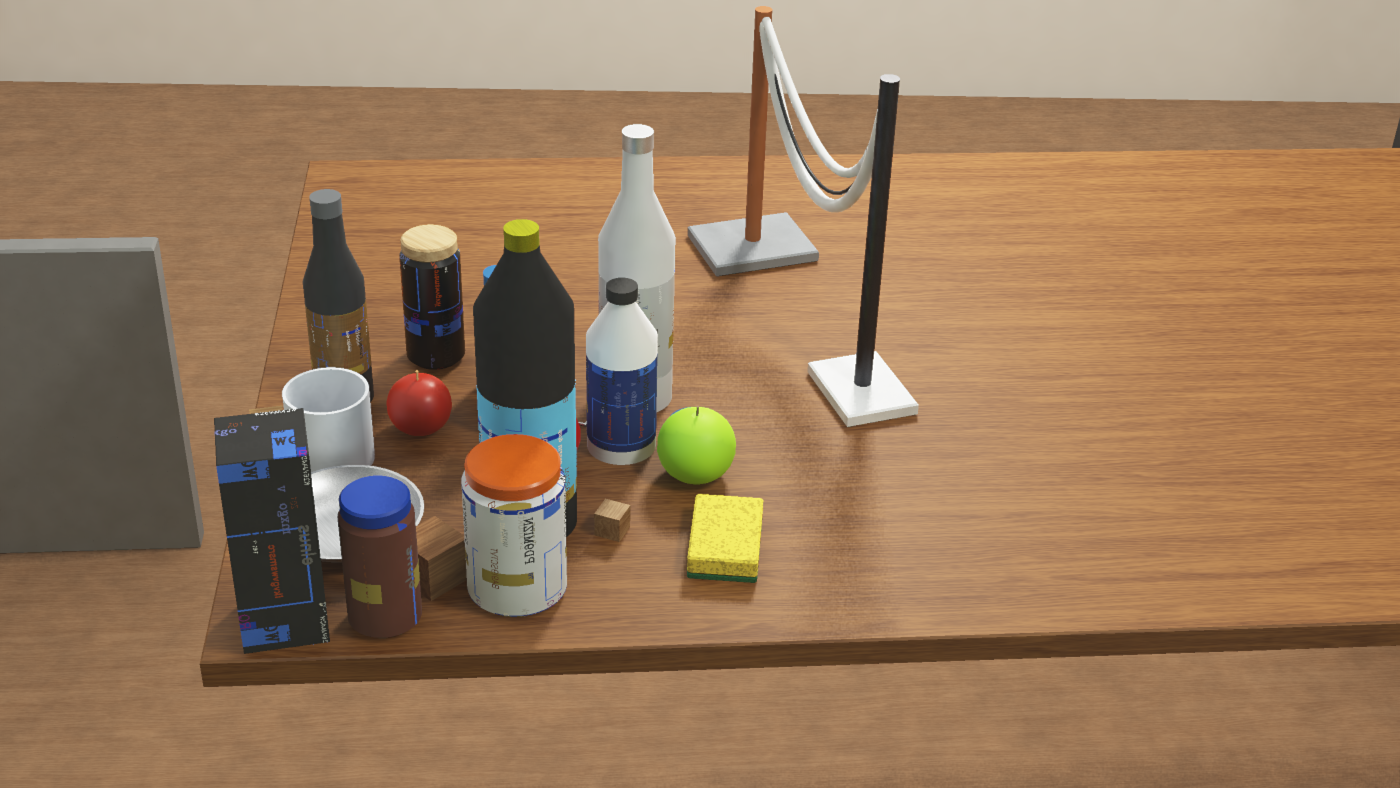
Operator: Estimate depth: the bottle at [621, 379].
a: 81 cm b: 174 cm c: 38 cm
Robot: b: 174 cm
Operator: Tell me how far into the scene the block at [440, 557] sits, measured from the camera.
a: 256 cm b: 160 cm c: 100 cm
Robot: b: 160 cm
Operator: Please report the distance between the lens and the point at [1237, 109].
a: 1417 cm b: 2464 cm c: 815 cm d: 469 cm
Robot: d: 469 cm
